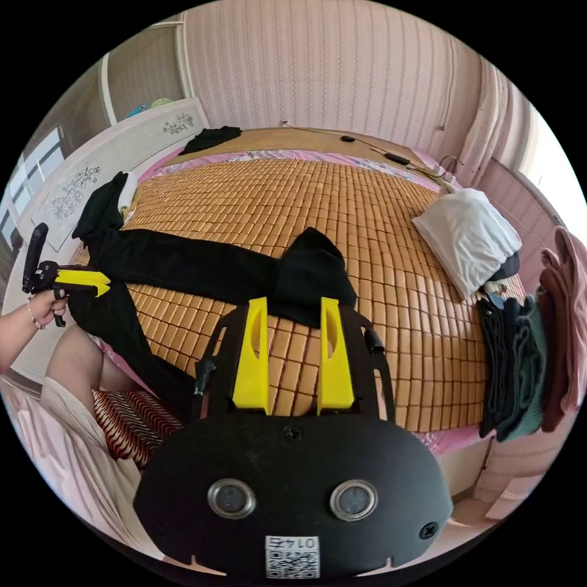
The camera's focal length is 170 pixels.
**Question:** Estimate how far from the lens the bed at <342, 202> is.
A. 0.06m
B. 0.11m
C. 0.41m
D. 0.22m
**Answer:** C

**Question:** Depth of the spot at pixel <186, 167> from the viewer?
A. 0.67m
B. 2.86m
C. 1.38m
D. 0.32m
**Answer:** A

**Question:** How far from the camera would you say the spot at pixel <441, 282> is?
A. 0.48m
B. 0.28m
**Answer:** B

